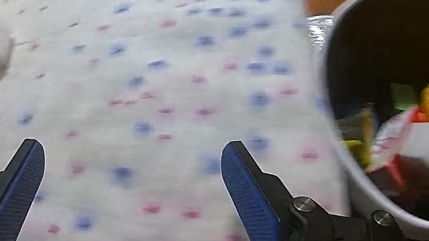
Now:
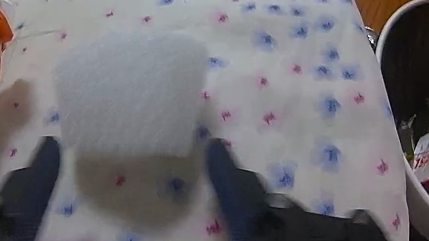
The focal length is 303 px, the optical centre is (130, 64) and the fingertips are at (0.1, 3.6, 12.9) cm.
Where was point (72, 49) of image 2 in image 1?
[42, 58]
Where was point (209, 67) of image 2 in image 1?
[155, 69]
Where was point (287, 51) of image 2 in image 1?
[224, 51]
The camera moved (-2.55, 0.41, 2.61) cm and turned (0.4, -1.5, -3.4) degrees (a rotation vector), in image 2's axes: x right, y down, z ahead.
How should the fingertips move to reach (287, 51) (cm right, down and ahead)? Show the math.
In image 1: (224, 51)
Lens distortion: too large to triangulate
Depth ≈ 16.0 cm
Right of the camera ≈ 9.1 cm
Down from the camera ≈ -0.8 cm
Offset = (right, down, depth) - fingertips = (9.1, -0.8, 16.0) - (0.1, 3.6, 12.9) = (9.0, -4.4, 3.1) cm
Would closing now pinch that exact spot? no
